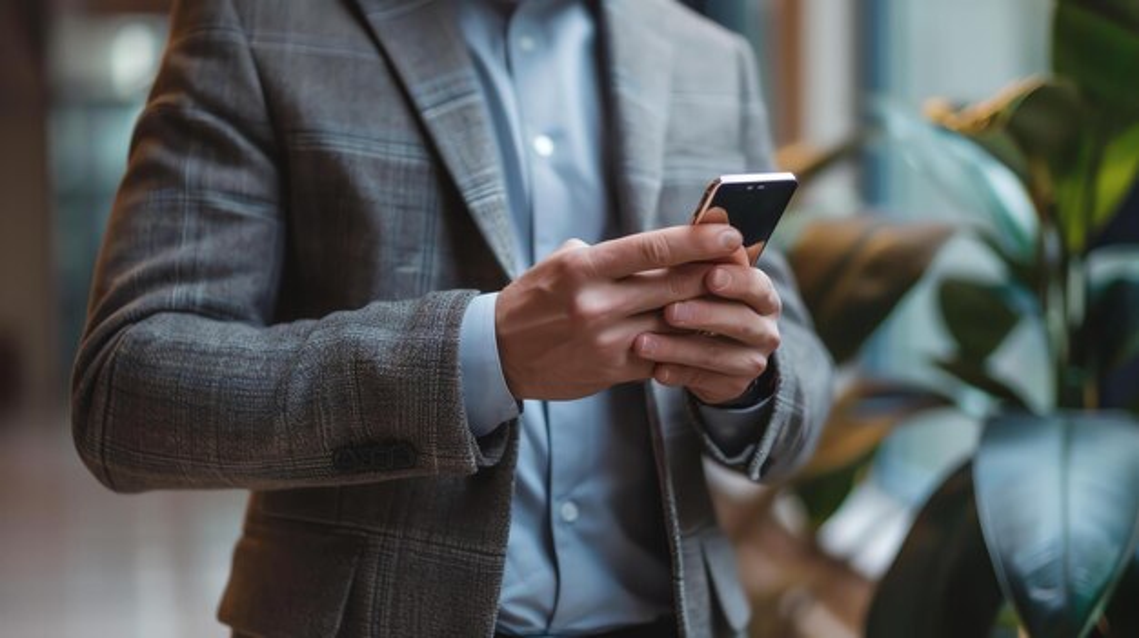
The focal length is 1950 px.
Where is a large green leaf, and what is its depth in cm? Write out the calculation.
Pixel: (967, 179)
Opposite edges: (879, 102), (1036, 239)
Size in pixels = √((1036 - 879)² + (239 - 102)²) = 208 px
Actual size ≈ 18.4 cm
Distance = focal length · actual size / size in pixels = 1950 · 18.4 / 208 = 172.5 cm
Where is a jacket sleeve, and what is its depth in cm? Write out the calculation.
Pixel: (796, 338)
Opposite edges: (741, 40), (788, 473)
Size in pixels = √((788 - 741)² + (473 - 40)²) = 436 px
Actual size ≈ 29.4 cm
Distance = focal length · actual size / size in pixels = 1950 · 29.4 / 436 = 131.5 cm
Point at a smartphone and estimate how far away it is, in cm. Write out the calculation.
Pixel: (748, 206)
Opposite edges: (692, 217), (794, 193)
Size in pixels = √((794 - 692)² + (217 - 193)²) = 105 px
Actual size ≈ 6.0 cm
Distance = focal length · actual size / size in pixels = 1950 · 6.0 / 105 = 111.4 cm
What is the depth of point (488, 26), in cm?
132.4
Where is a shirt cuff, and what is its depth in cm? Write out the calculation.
Pixel: (483, 369)
Opposite edges: (475, 297), (488, 433)
Size in pixels = √((488 - 475)² + (433 - 297)²) = 137 px
Actual size ≈ 8.2 cm
Distance = focal length · actual size / size in pixels = 1950 · 8.2 / 137 = 116.7 cm
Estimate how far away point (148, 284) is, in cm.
121.4
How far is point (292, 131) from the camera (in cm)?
123.9
